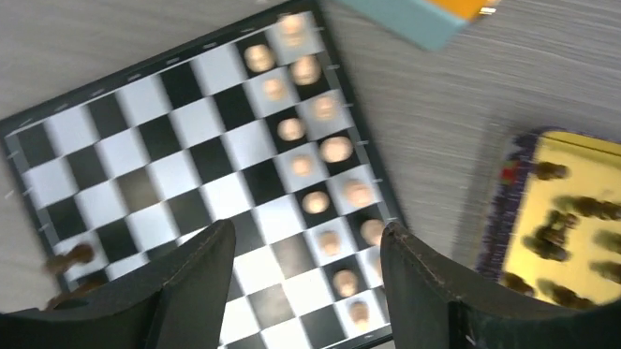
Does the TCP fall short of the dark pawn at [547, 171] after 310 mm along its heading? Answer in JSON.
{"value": false}

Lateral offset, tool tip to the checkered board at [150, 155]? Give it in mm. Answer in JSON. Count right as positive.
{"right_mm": -125}

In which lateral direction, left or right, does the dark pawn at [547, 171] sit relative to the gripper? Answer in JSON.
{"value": "right"}

